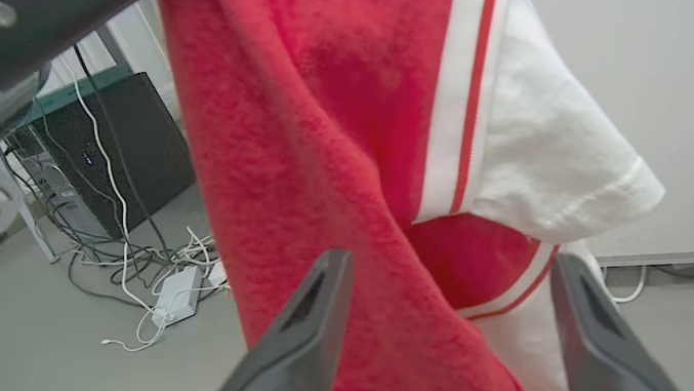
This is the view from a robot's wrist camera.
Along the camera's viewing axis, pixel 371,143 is 142 millimetres out.
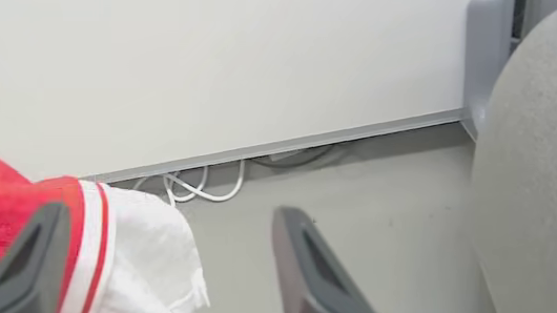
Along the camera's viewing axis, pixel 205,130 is 753 millimetres out.
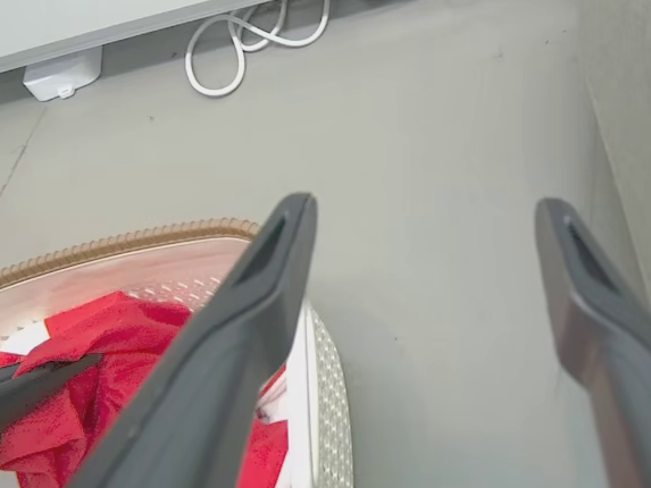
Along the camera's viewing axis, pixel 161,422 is 70 millimetres out.
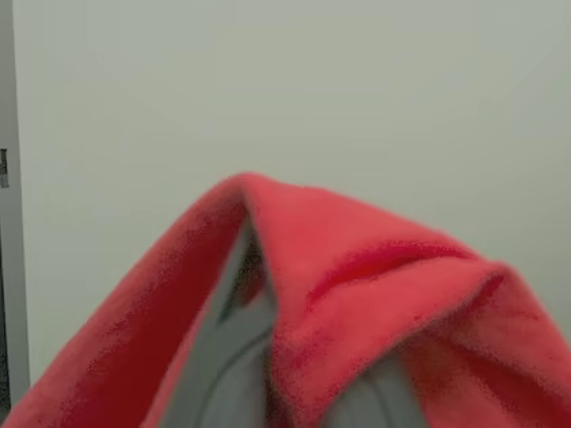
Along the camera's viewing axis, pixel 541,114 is 757 millimetres out.
